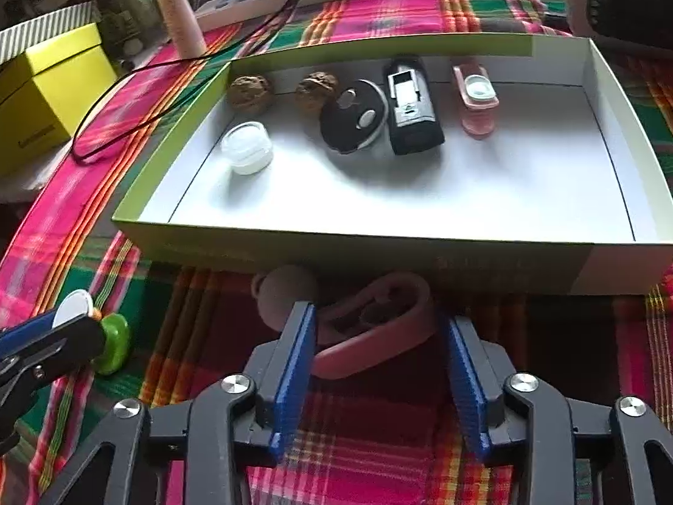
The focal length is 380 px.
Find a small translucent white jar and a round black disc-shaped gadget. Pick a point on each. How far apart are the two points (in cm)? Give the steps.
Small translucent white jar: at (247, 148), depth ≈ 19.1 cm
Round black disc-shaped gadget: at (354, 117), depth ≈ 18.9 cm
Difference across the image ≈ 6.0 cm
Depth difference = 19.1 - 18.9 = 0.2 cm
Distance = √(difference across the image² + depth difference²) = √(6.0² + 0.2²) = 6.0 cm
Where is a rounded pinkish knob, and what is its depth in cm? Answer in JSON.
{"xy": [284, 291], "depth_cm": 13.0}
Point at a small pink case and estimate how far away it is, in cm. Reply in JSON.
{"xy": [476, 102], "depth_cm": 17.6}
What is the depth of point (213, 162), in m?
0.217
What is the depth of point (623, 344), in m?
0.111
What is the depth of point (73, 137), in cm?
33.0
